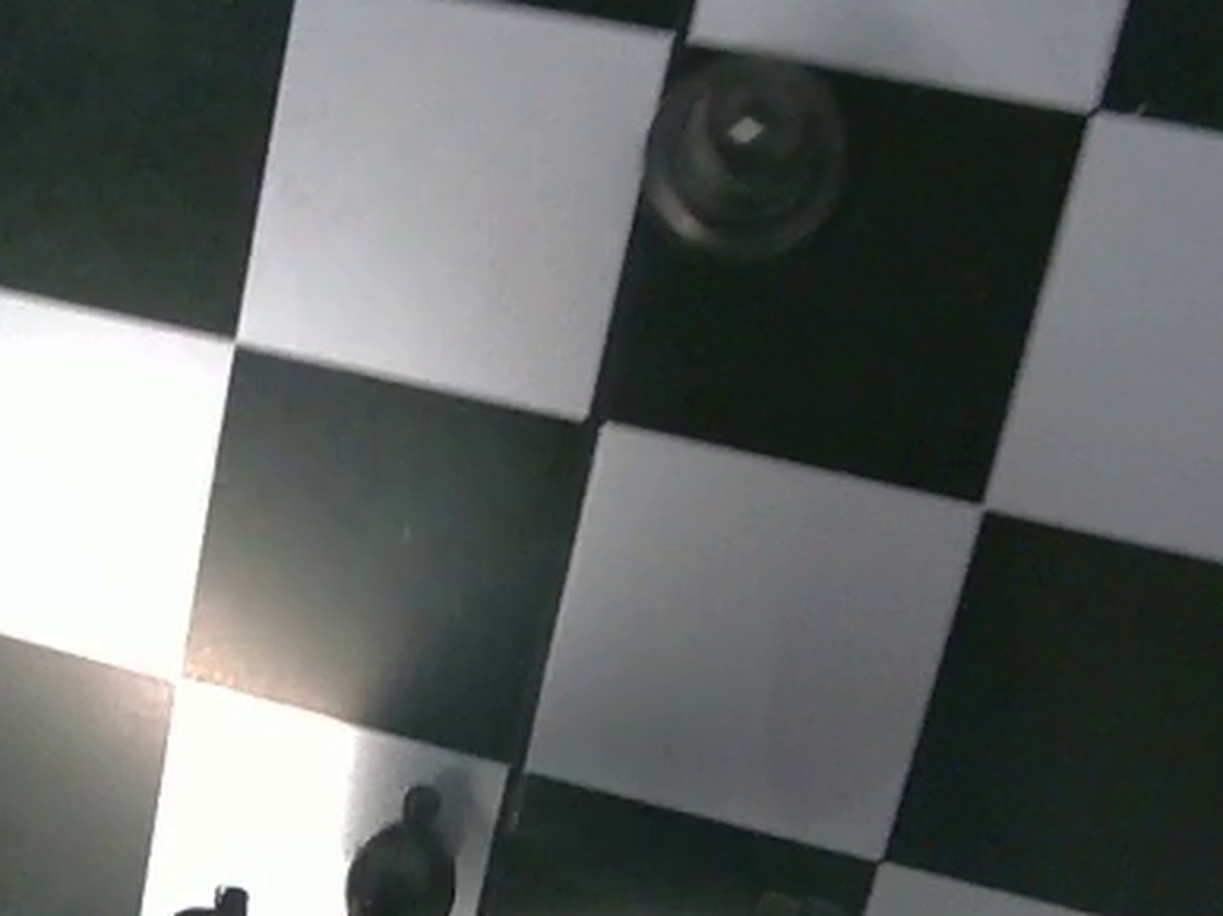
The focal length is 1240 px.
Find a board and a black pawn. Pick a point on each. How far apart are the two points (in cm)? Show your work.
Board: at (990, 566), depth ≈ 10.1 cm
Black pawn: at (744, 168), depth ≈ 8.3 cm
Gap in the image plane ≈ 3.6 cm
Depth gap = 10.1 − 8.3 = 1.8 cm
Straight-line distance = √(gap in the image plane² + depth gap²) = √(3.6² + 1.8²) = 4.0 cm
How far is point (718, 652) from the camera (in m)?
0.11
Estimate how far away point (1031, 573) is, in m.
0.10
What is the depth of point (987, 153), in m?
0.10
